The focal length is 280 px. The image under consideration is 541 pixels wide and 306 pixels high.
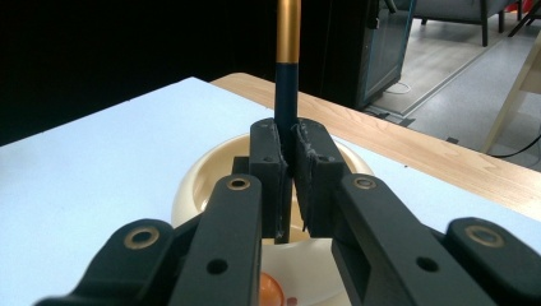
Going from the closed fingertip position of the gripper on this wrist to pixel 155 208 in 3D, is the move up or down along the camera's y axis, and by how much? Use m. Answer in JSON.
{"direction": "down", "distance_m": 0.045}

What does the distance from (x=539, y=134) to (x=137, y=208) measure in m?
1.906

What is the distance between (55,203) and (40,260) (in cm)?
6.9

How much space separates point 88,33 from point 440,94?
1988mm

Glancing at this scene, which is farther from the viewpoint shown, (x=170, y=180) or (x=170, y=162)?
(x=170, y=162)

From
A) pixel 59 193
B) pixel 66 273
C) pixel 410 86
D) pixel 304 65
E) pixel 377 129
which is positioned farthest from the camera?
pixel 410 86

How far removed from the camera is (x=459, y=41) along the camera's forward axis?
8.855ft

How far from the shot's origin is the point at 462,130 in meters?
1.522

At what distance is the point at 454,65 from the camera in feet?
7.326

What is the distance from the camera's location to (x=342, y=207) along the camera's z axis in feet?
0.239

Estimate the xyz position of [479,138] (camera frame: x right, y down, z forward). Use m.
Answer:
(1.105, -0.076, 1.454)

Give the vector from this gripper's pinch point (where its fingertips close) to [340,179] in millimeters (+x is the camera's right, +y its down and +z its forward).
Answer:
(11, 1, -33)

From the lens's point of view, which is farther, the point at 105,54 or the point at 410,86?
the point at 410,86

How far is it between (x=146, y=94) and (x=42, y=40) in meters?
0.404

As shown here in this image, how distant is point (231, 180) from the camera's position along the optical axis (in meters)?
0.075

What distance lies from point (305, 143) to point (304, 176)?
1.1cm

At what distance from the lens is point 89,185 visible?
28.7cm

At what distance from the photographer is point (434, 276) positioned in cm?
4.6

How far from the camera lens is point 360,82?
58.58 inches

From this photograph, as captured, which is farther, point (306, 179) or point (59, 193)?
point (59, 193)

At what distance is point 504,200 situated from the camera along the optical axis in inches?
10.19

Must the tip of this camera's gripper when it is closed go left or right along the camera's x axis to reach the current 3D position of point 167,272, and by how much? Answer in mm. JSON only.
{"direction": "left", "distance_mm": 29}

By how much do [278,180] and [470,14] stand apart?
3.295 m

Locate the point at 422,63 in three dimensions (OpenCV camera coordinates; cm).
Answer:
(128.7, -75.4, 231.8)

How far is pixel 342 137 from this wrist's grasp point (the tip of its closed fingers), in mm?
262

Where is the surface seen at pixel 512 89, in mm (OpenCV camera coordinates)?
(998, -259, 1134)

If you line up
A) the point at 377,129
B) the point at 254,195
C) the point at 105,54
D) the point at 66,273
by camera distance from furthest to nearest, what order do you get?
the point at 105,54 → the point at 377,129 → the point at 66,273 → the point at 254,195
